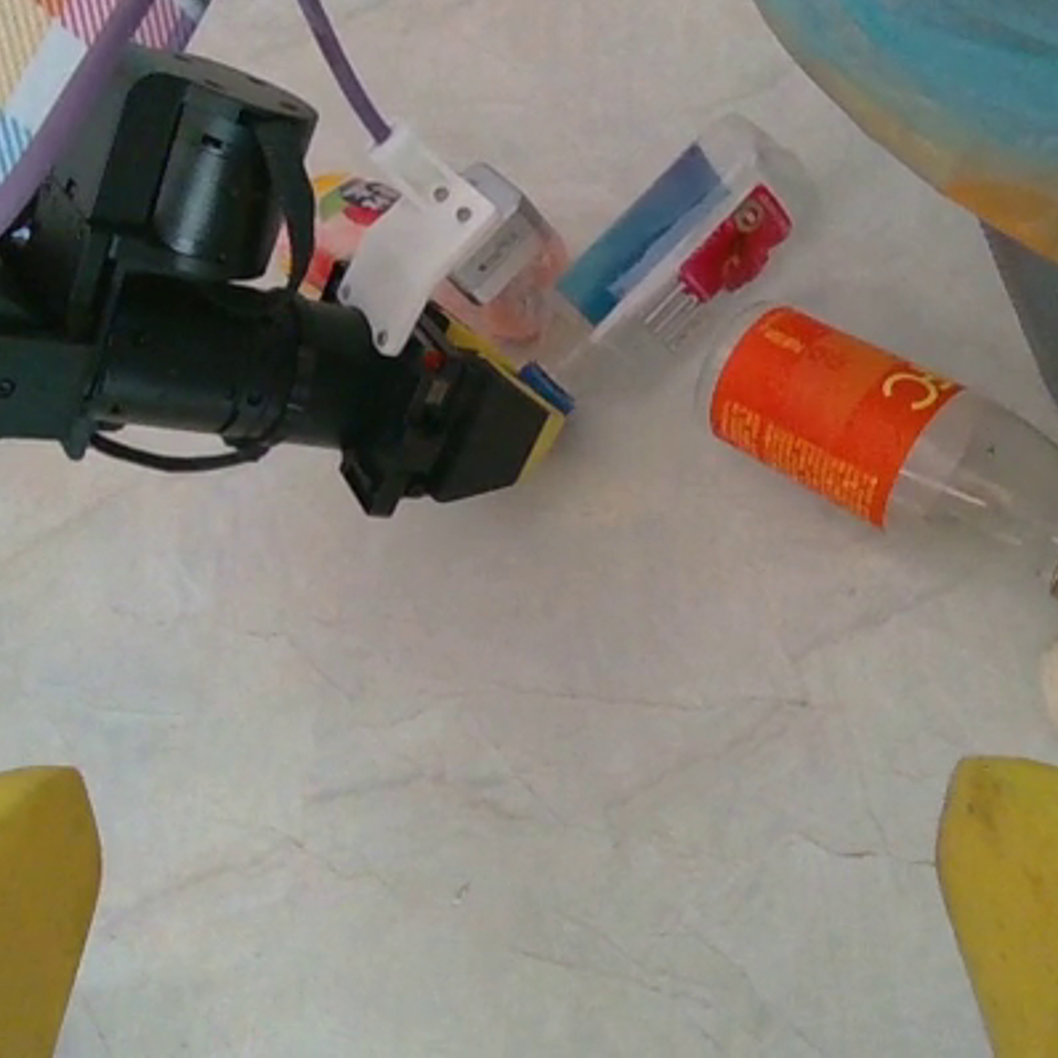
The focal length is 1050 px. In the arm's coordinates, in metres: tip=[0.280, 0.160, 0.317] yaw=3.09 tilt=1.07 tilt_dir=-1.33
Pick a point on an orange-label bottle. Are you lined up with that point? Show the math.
Orange-label bottle: pixel (820, 405)
Going straight down, the gripper lands at: (973, 969)
Offset right in the picture ≈ -0.004 m
Offset up in the picture ≈ 0.174 m
Picture right, in the arm's axes = (cos(yaw), sin(yaw)) = (cos(3.09), sin(3.09)) = (-0.999, 0.052)
Picture up, in the arm's axes = (-sin(yaw), cos(yaw)) = (-0.052, -0.999)
Move = offset right × picture right + offset up × picture up = -0.004 × (-0.999, 0.052) + 0.174 × (-0.052, -0.999) = (-0.005, -0.174) m
Target = tip + move = (0.280, 0.160) + (-0.005, -0.174) = (0.275, -0.014) m
Length of the move = √((-0.005)² + (-0.174)²) = 0.174 m
Lined up (within 0.02 m)? 0.174 ≥ 0.02, so no
